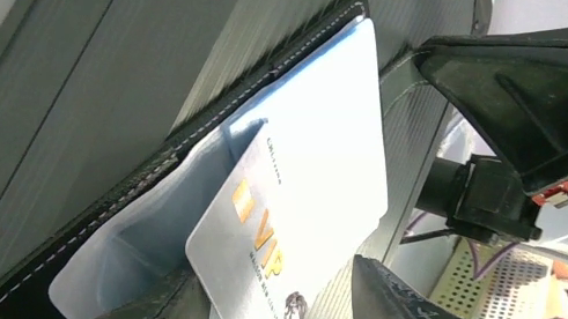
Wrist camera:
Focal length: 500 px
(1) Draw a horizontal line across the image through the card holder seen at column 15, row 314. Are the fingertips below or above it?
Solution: above
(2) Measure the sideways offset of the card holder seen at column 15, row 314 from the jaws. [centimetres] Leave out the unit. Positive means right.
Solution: -6.0
